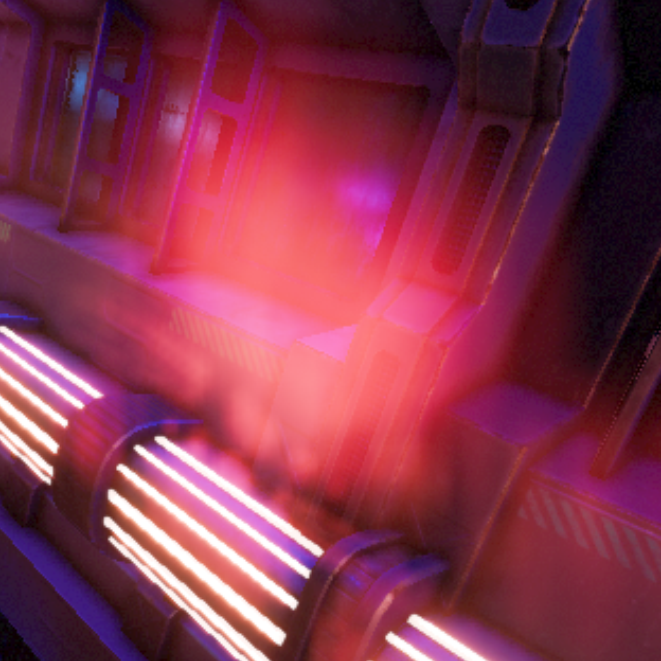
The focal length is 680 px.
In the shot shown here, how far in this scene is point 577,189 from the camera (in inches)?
120

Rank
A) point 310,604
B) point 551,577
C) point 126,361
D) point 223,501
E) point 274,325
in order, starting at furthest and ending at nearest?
1. point 126,361
2. point 274,325
3. point 223,501
4. point 551,577
5. point 310,604

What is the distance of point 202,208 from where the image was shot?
14.9ft

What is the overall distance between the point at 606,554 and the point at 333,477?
1.06 metres

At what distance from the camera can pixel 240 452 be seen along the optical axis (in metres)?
3.57

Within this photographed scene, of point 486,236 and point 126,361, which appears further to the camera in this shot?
point 126,361

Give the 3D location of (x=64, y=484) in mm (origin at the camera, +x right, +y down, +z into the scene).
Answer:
(-1448, 832, 3445)

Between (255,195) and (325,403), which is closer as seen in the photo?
(325,403)

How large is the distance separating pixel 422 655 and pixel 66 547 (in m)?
3.62

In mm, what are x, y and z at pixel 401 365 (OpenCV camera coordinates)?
(259, 154, 2692)

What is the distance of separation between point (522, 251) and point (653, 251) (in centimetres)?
53

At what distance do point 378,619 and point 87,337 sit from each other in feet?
9.84

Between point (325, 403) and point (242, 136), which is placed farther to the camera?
point (242, 136)

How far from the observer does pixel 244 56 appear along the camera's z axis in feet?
14.6

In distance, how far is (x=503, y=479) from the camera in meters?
2.58

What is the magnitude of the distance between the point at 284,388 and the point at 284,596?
1.02 meters

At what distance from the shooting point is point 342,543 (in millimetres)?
2526

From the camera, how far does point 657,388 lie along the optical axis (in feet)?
9.58

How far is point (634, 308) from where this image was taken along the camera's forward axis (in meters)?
2.95

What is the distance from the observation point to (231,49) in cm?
463

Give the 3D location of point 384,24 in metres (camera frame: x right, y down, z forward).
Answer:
(0.22, -1.45, 3.71)

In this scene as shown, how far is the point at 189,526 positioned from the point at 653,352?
1992mm

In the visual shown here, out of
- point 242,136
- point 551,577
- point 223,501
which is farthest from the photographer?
point 242,136
